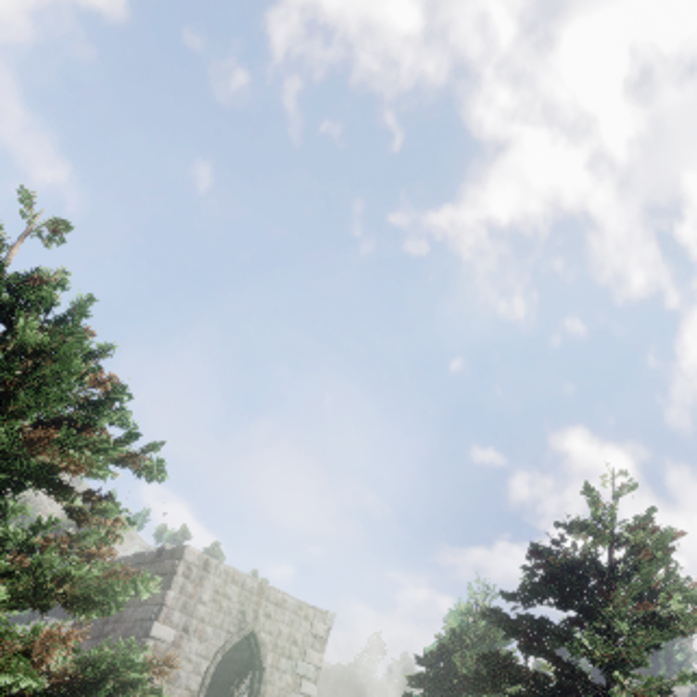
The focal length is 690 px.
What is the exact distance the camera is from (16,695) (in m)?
6.21

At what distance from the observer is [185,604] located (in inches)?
765

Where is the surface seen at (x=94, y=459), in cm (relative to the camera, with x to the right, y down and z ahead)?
(-219, 102, 653)

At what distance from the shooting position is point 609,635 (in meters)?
14.3

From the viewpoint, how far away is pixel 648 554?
13539mm

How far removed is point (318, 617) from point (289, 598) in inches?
51.7

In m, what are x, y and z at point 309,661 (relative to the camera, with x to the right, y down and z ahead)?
(-1.03, 9.75, 21.55)

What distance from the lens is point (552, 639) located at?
1523 cm

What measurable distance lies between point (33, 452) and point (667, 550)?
43.1 feet

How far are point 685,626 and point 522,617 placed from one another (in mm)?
3890

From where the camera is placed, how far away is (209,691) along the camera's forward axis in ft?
80.1

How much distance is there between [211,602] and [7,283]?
47.5 ft

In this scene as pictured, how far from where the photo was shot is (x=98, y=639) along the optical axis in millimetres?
20258

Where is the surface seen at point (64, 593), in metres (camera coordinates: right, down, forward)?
(-2.27, 2.04, 6.02)

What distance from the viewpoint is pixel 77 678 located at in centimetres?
629

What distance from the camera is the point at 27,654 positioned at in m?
5.26
